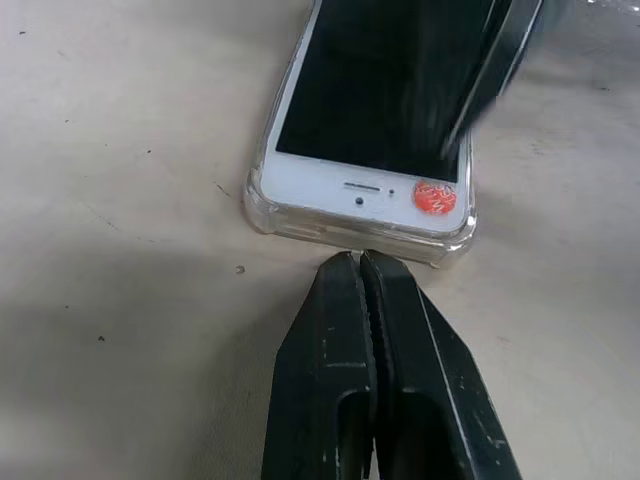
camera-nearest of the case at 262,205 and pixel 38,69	the case at 262,205
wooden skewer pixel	not in frame
